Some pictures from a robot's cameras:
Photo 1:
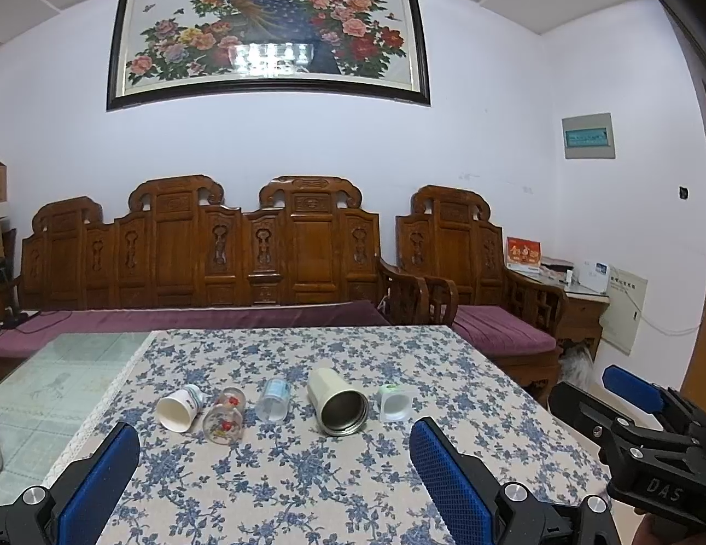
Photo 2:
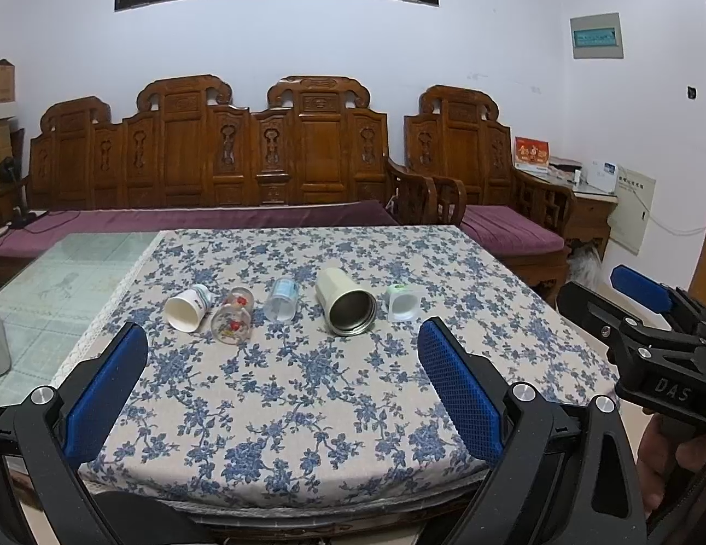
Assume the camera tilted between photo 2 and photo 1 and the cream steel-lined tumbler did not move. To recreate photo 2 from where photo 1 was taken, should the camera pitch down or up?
Down
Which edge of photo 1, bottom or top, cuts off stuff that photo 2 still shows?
Bottom
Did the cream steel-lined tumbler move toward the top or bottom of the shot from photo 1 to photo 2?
Top
